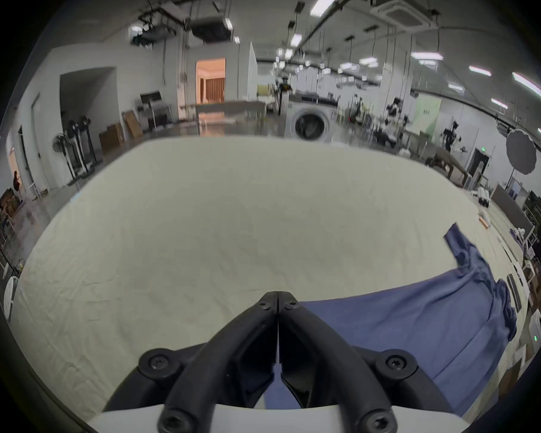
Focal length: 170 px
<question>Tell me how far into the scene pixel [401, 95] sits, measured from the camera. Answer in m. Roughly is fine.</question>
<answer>4.18</answer>
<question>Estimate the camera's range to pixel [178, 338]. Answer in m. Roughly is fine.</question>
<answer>0.15</answer>
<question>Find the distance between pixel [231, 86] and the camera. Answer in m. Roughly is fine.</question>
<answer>4.97</answer>
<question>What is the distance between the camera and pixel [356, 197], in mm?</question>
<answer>388</answer>
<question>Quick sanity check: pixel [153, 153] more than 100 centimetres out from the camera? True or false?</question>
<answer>false</answer>
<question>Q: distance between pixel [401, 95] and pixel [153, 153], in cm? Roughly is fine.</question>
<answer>811</answer>
